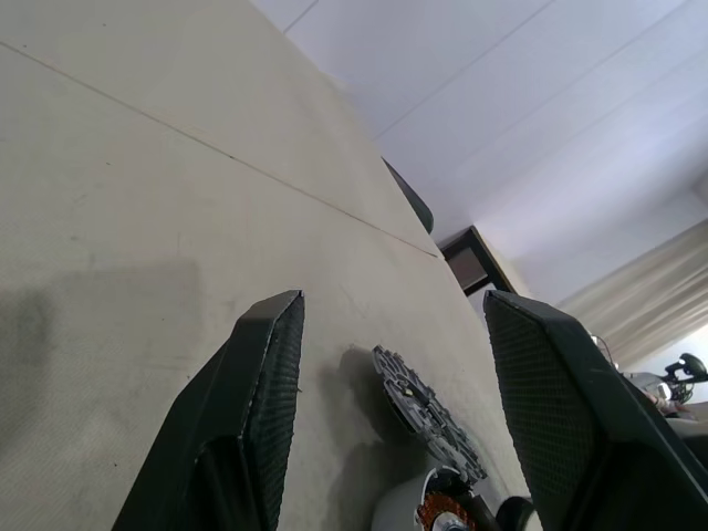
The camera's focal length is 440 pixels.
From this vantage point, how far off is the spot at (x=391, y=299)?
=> 36 cm
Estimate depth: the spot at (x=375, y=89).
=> 85 cm
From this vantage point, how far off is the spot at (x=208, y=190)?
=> 22 cm
